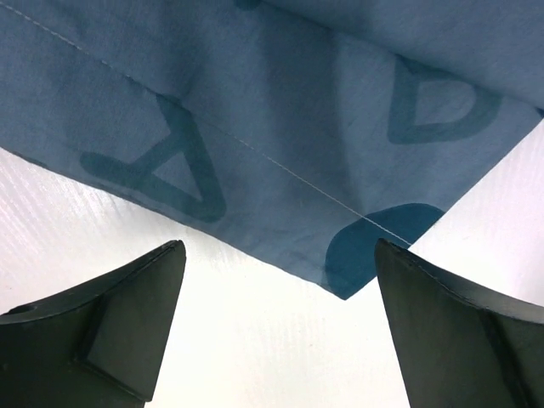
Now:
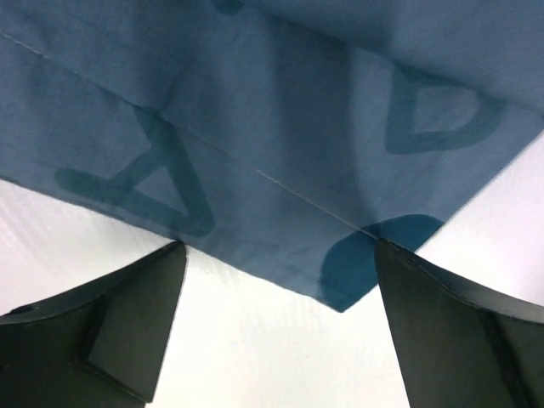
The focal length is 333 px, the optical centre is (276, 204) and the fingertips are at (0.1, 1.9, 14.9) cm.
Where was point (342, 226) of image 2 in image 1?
[348, 213]
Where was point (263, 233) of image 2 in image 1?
[272, 219]
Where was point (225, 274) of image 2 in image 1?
[234, 258]
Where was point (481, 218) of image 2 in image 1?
[480, 208]
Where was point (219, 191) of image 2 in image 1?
[232, 177]
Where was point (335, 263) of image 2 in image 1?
[340, 250]
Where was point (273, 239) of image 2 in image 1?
[281, 224]
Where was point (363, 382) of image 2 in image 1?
[365, 373]
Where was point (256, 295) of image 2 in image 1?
[263, 281]
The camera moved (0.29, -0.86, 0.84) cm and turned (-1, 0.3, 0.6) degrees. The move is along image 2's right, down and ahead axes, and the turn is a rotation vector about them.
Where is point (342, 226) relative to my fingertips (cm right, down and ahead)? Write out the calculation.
Match in image 1: (348, 213)
Lens distortion: small
Without the rotation = (348, 213) rotated by (1, -0.3, -0.6) degrees = (346, 206)
Parallax in y = 206 - 226 = -20 px
Pixels from centre = 206 - 204 = 2 px
Depth = (focal length * move down - pixels from centre * move ahead) / parallax = (333 * (-0.86) - 2 * 0.84) / (-20) = (-286.38 - 1.68) / (-20) = -288.06 / (-20) = 14.4 cm
Right of the camera = (x - centre x) * depth / focal length = (342 - 276) * 14.4 / 333 = 2.9 cm
Down from the camera = (y - centre y) * depth / focal length = (226 - 204) * 14.4 / 333 = 1.0 cm
From the fingertips = (right, down, depth) - fingertips = (2.9, 1.0, 14.4) - (0.1, 1.9, 14.9) = (2.8, -0.9, -0.5) cm
Is that point where the fingertips would close? maybe
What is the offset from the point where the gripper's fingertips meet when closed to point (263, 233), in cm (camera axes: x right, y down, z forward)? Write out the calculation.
Match in image 1: (272, 219)
Lens distortion: small
Without the rotation = (272, 219) rotated by (1, -0.3, -0.6) degrees = (270, 213)
Parallax in y = 213 - 233 = -20 px
Pixels from centre = 213 - 204 = 9 px
Depth = (focal length * move down - pixels from centre * move ahead) / parallax = (333 * (-0.86) - 9 * 0.84) / (-20) = (-286.38 - 7.56) / (-20) = -293.94 / (-20) = 14.7 cm
Right of the camera = (x - centre x) * depth / focal length = (263 - 276) * 14.7 / 333 = -0.6 cm
Down from the camera = (y - centre y) * depth / focal length = (233 - 204) * 14.7 / 333 = 1.3 cm
From the fingertips = (right, down, depth) - fingertips = (-0.6, 1.3, 14.7) - (0.1, 1.9, 14.9) = (-0.7, -0.6, -0.2) cm
Is that point where the fingertips would close? yes
